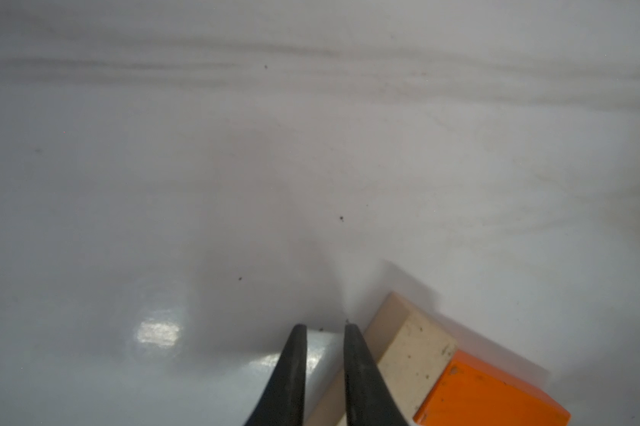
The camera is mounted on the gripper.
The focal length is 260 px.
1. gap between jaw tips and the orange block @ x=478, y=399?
roughly 6.8 cm
